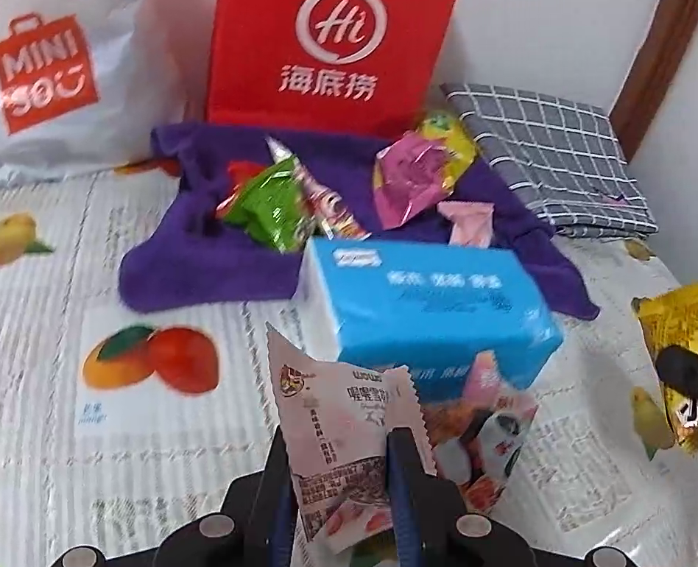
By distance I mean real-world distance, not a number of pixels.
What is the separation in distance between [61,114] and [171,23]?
0.19 meters

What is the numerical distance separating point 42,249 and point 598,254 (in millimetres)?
582

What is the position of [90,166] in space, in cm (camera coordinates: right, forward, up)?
(-24.5, 37.3, 11.7)

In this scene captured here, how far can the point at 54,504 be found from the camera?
0.17 metres

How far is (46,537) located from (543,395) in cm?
32.5

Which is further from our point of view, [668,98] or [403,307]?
[668,98]

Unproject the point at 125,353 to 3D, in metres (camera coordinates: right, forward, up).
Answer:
(-0.133, 0.244, -0.039)

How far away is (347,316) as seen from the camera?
0.23 metres

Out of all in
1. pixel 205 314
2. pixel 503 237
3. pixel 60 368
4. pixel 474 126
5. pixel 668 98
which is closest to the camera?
pixel 60 368

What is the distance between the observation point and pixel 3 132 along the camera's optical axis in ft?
0.97

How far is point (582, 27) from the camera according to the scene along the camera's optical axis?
0.56 meters

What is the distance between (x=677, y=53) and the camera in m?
0.56

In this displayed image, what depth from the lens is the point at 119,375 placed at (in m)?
0.23

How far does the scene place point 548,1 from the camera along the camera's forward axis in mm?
519

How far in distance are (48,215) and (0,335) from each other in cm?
13.3

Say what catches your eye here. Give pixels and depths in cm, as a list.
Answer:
- pale pink snack packet (343, 440): 10.8 cm
- blue tissue pack (424, 308): 24.7 cm
- white Miniso bag (34, 35): 25.9 cm
- purple cloth (203, 263): 27.2 cm
- red paper bag (336, 13): 37.1 cm

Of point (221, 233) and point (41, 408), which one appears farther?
point (221, 233)

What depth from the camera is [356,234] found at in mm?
371
